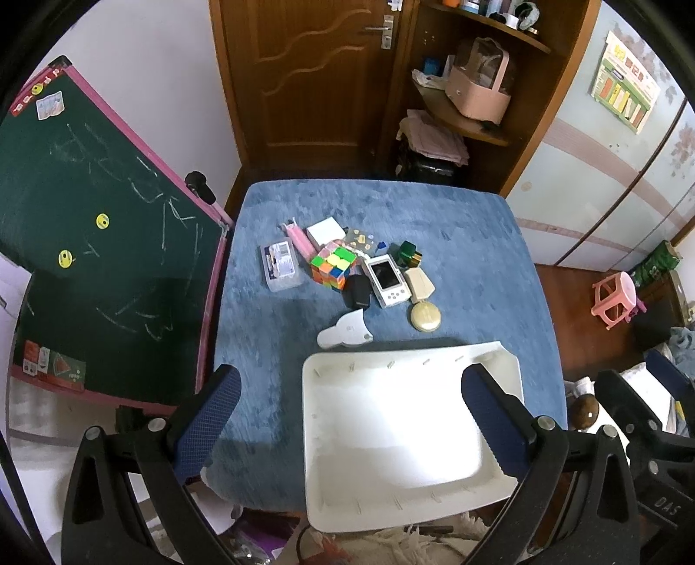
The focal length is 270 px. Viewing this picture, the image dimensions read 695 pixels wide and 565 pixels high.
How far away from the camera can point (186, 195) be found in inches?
20.26

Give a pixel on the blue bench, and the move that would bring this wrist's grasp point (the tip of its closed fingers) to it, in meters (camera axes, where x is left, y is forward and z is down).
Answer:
[456, 243], offset (-0.225, 0.386, -0.134)

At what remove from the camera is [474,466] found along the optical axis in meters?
0.33

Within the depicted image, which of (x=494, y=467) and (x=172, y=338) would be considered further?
(x=172, y=338)

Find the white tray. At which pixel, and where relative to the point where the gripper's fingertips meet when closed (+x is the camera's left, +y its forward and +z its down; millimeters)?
(404, 435), offset (-85, 226, 183)

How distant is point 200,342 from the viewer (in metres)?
0.53

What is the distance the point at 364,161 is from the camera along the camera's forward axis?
1.46m

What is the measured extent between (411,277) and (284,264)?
216 millimetres

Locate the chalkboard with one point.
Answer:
(87,243)

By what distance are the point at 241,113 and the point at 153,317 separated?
122.1 cm

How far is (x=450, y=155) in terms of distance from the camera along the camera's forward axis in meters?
0.97

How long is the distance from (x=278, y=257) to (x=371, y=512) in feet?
1.41

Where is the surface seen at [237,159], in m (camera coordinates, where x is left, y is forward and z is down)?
(0.644, 1.322, -0.765)

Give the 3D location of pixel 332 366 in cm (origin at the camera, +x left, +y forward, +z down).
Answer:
(2.3, 37.2, 10.8)

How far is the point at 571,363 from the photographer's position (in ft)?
3.57

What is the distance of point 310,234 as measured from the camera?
47.6cm

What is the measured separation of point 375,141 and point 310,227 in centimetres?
113.3

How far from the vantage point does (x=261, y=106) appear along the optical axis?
42.61 inches

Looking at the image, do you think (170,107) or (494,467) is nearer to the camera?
(494,467)

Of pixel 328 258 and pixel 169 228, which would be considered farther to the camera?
pixel 169 228
